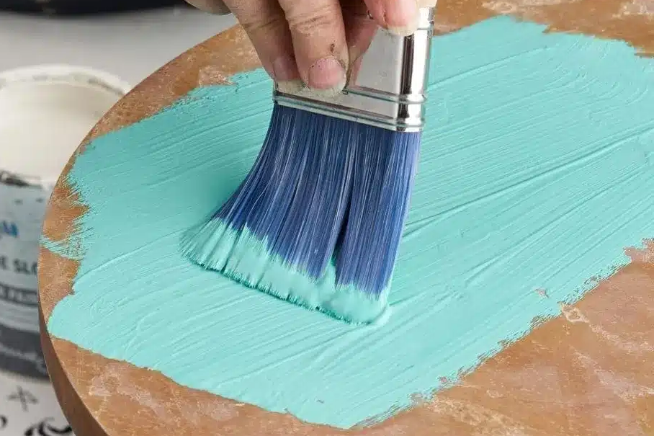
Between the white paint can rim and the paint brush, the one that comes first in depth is the paint brush.
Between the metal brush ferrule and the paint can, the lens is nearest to the metal brush ferrule.
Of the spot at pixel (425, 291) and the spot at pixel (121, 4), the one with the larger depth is the spot at pixel (121, 4).
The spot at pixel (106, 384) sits 0.500 meters from the camera.
